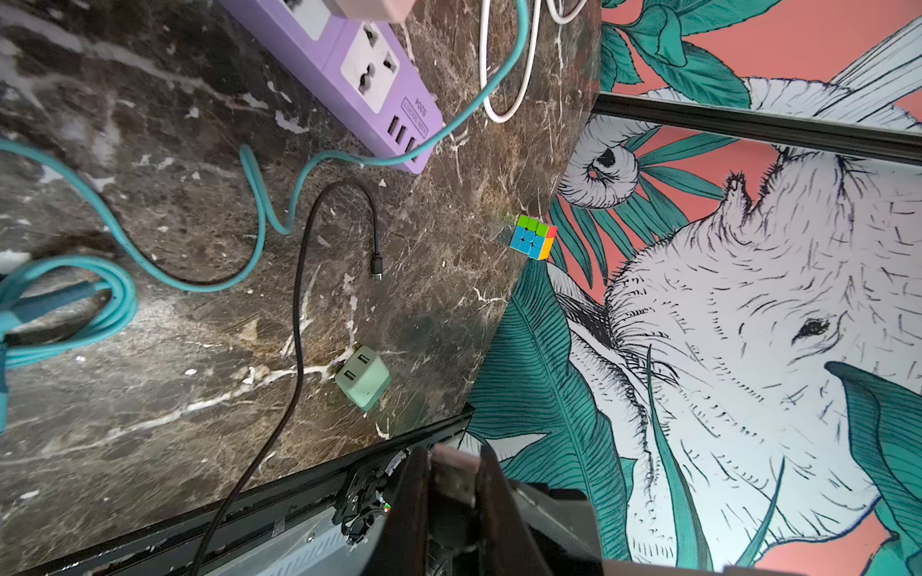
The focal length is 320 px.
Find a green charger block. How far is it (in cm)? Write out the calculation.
Location: (363, 378)
Edges: (346, 361), (383, 392)
Apparent span = sqrt((383 - 346)**2 + (392 - 361)**2) = 48 px
Real span ~ 4.7 cm
Depth = focal length * real span / apparent span = 320 * 4.7 / 48 = 31.3 cm
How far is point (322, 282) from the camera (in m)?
0.246
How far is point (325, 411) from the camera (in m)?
0.302
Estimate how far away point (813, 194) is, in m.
0.578
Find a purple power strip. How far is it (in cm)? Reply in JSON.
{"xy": [305, 34], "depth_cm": 14.8}
